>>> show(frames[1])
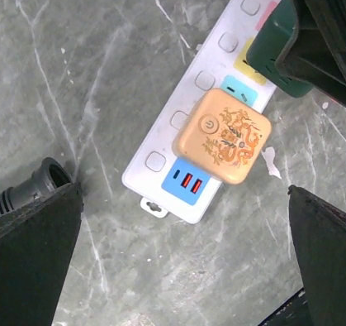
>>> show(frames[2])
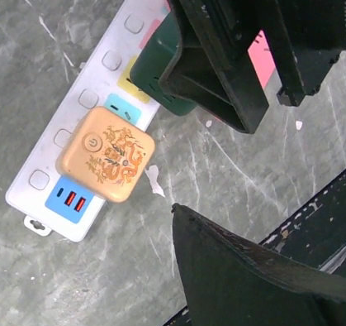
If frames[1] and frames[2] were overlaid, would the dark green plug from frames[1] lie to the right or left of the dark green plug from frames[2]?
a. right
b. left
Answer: a
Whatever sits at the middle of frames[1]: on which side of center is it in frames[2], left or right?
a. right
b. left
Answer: b
